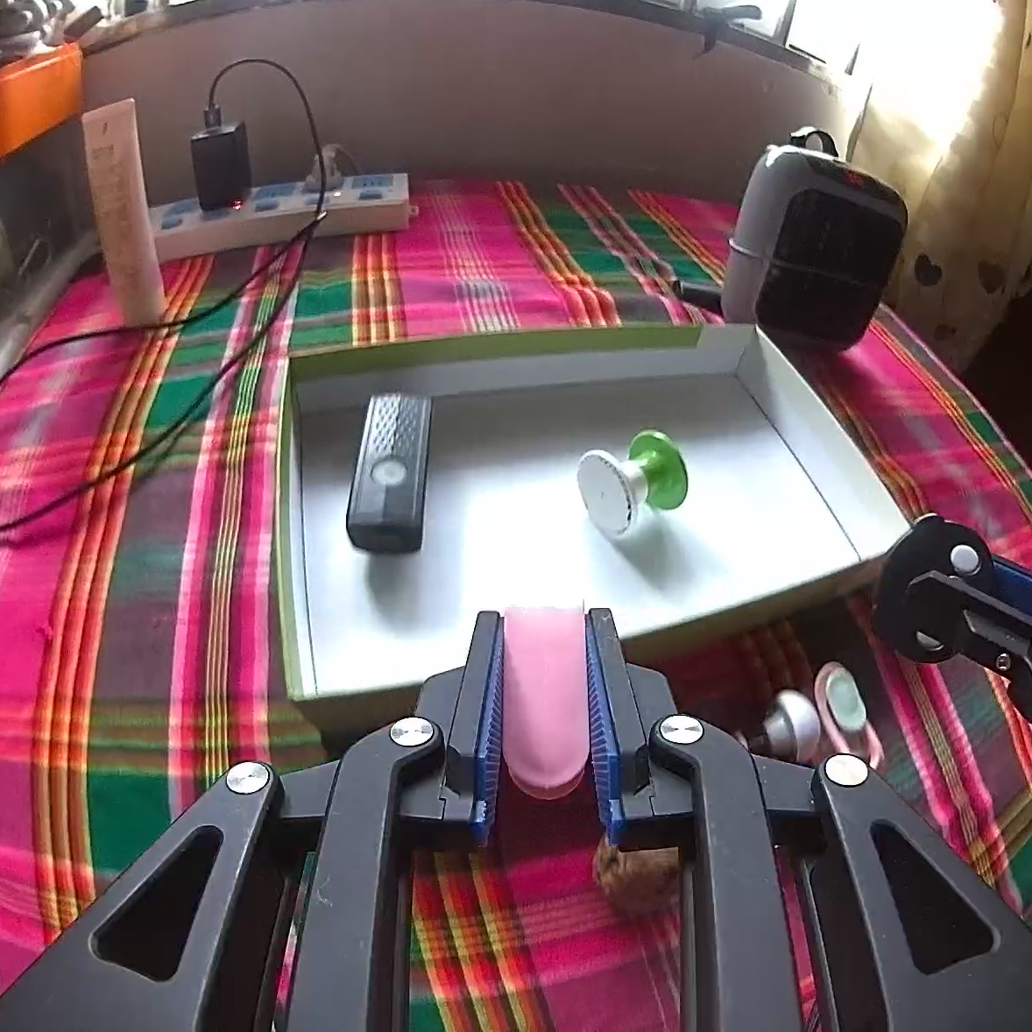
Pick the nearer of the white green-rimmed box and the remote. Closer: the remote
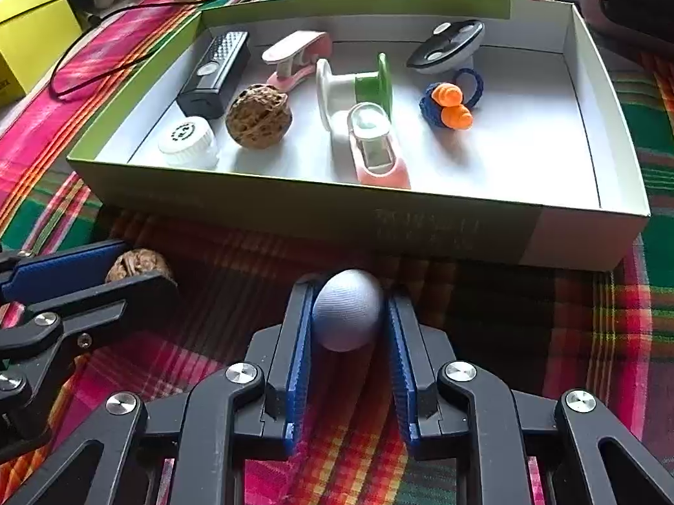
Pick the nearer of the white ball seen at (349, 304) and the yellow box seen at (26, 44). Closer: the white ball
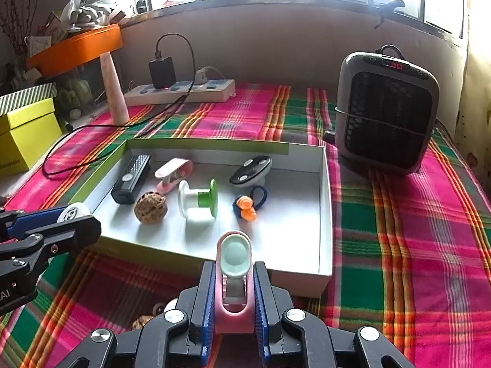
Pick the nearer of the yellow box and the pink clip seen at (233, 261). Closer: the pink clip
